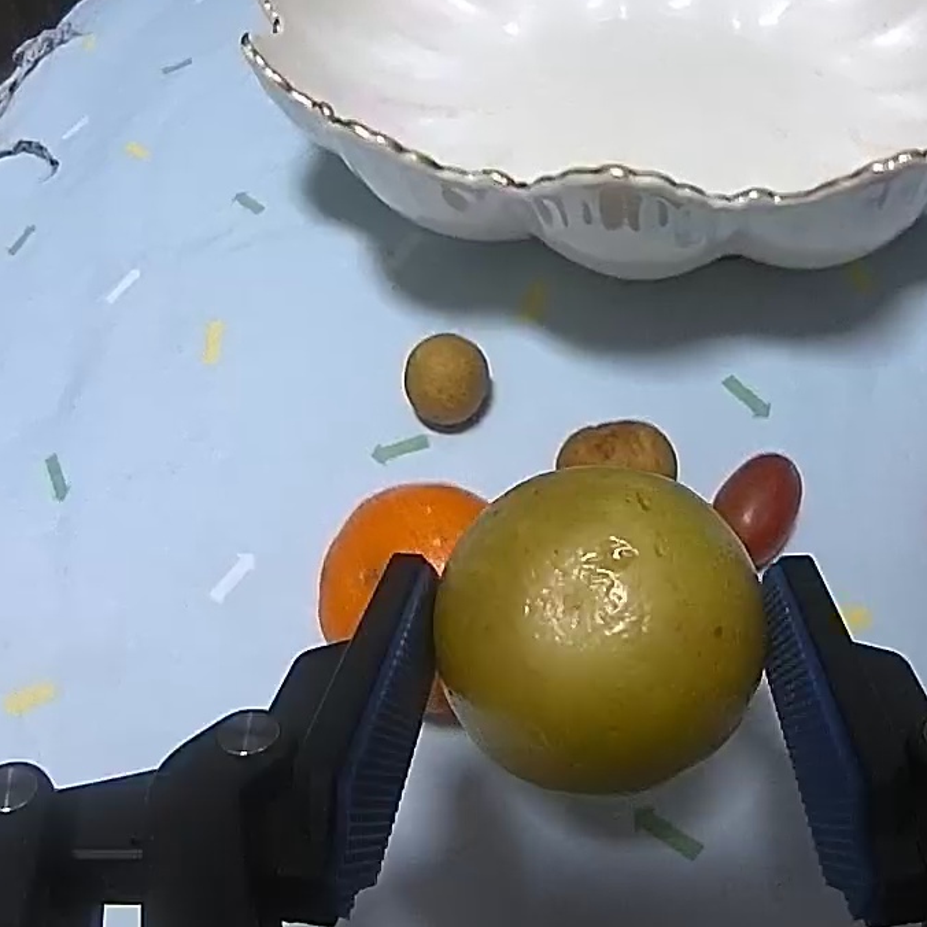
- If the yellow-green round fruit at (597,606) were slid straight toward the small red tomato at (757,502), would it move left or right across the image?
= right
- If the arm was aimed at the small red tomato at (757,502) but stopped at the yellow-green round fruit at (597,606), on which side of its target did it miss, left or right?
= left
- Stretching a string straight from the camera to each, which of the yellow-green round fruit at (597,606) or the small red tomato at (757,502) needs more string?
= the small red tomato
- First claim: the yellow-green round fruit at (597,606) is not nearer the camera than the small red tomato at (757,502). Second claim: the small red tomato at (757,502) is not nearer the camera than the yellow-green round fruit at (597,606). Which is mistaken, the second claim or the first claim?
= the first claim
